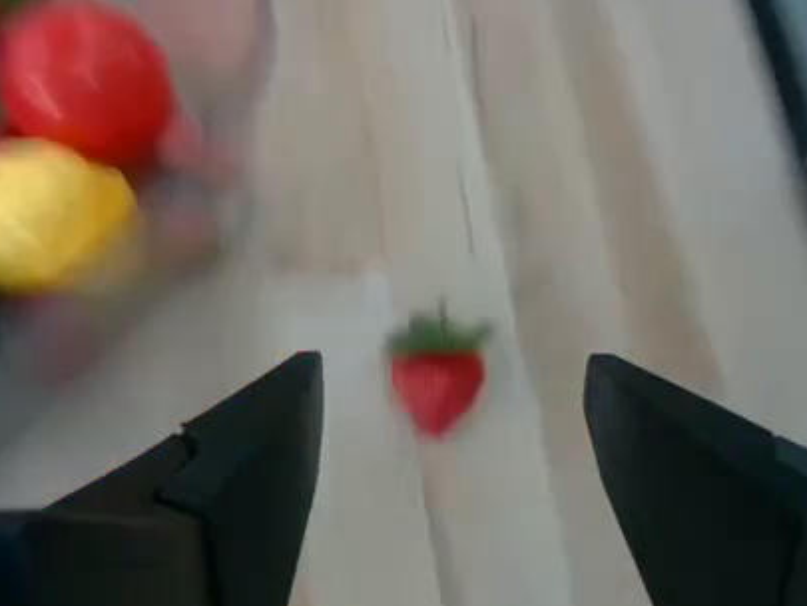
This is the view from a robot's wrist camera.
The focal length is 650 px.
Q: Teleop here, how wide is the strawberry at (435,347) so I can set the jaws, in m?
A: 0.036
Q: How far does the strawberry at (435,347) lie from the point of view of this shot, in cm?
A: 23.2
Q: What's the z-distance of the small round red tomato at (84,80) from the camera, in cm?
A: 20.7
